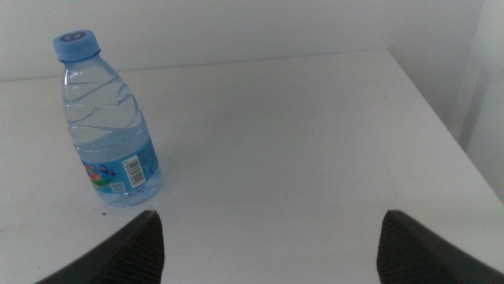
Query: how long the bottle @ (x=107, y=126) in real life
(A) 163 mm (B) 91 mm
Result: A
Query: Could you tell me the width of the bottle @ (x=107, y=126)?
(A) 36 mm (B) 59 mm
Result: B
